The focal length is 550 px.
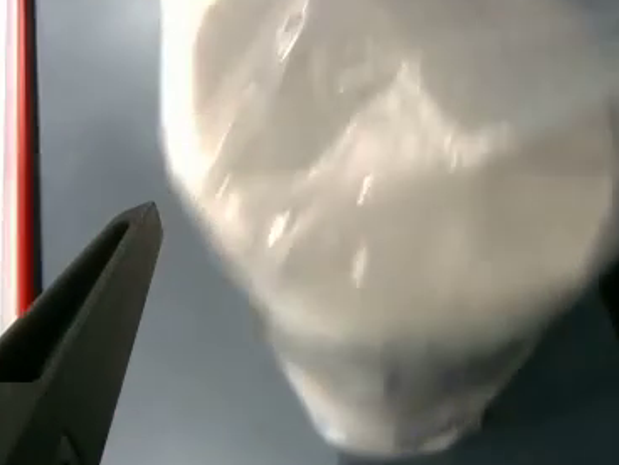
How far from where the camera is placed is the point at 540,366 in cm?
21.5

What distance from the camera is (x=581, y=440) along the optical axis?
200 mm

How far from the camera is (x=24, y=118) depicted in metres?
0.319

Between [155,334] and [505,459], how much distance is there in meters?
0.151

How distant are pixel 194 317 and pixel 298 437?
0.070m

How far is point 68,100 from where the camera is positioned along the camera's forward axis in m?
0.319

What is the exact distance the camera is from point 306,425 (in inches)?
8.51

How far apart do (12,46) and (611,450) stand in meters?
0.382

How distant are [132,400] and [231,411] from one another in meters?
0.043

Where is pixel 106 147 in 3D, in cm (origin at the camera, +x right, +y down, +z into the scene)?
(-10.7, -4.5, 29.9)

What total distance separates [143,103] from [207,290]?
0.123m

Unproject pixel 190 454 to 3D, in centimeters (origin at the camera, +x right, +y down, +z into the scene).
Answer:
(-4.6, 8.7, 21.8)

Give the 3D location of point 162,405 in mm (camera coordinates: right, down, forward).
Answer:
(-60, 71, 229)

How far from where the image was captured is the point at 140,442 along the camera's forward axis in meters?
0.223

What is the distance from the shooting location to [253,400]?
224 millimetres

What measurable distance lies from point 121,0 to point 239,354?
0.814 ft

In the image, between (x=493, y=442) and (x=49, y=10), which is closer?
(x=493, y=442)

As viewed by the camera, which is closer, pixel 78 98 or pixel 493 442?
pixel 493 442

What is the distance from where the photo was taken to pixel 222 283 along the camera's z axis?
0.251 meters

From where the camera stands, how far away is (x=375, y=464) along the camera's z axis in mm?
207
